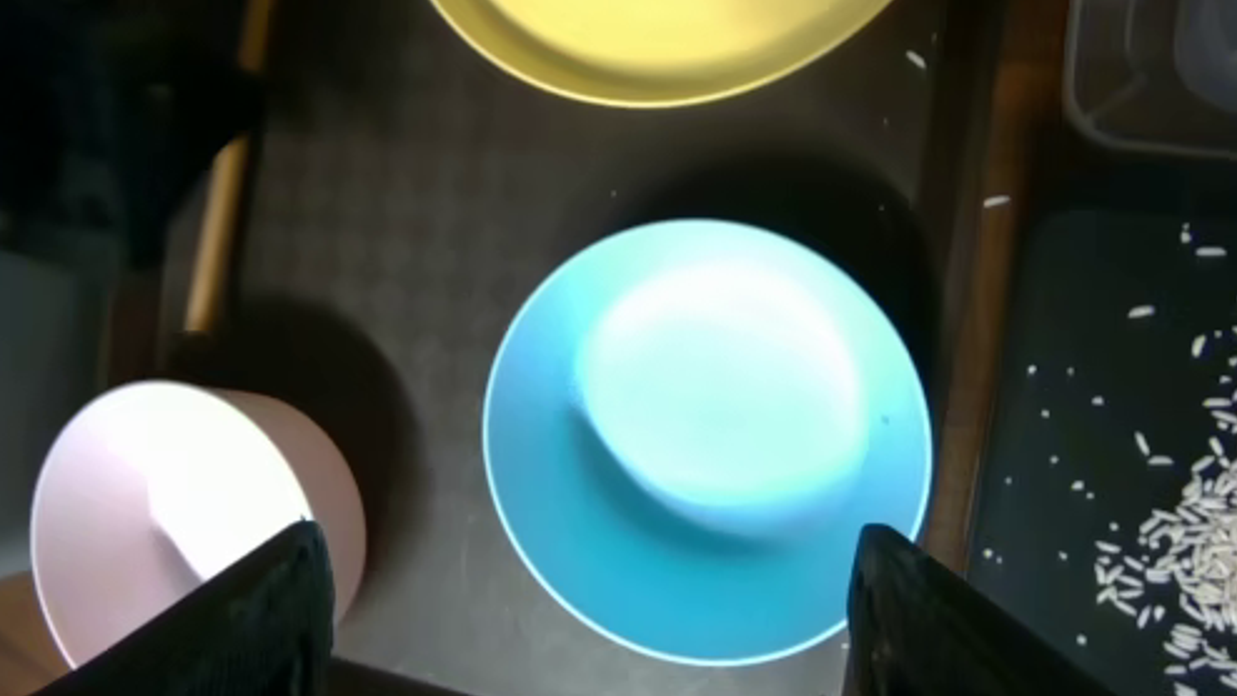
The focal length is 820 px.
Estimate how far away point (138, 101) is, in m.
0.195
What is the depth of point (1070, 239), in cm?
23.2
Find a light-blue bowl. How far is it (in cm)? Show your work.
Pixel: (707, 597)
Opposite edges: (569, 607), (841, 270)
Apparent size = √((841 − 569)² + (607 − 270)²) = 433 px
Physical size ≈ 12.3 cm
Depth = focal length × physical size / apparent size = 820 × 12.3 / 433 = 23.3 cm
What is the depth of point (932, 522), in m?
0.245
